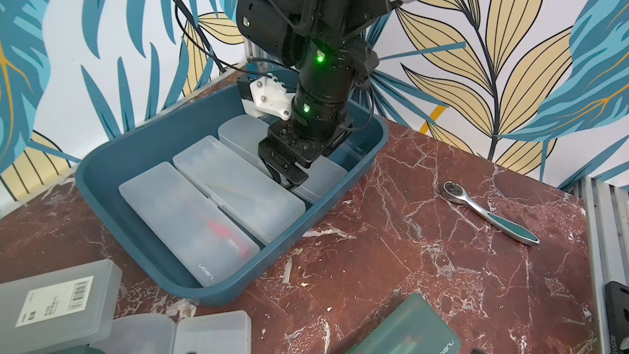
Input: To slide the blue storage box at (x=147, y=147) to the nearest side edge of the photo, which way should it move, left or right?
Output: left
Input: If you stood where the camera is, facing the same way, which way, right or left, would you turn your head to look straight at the blue storage box at (x=147, y=147)?
Output: left
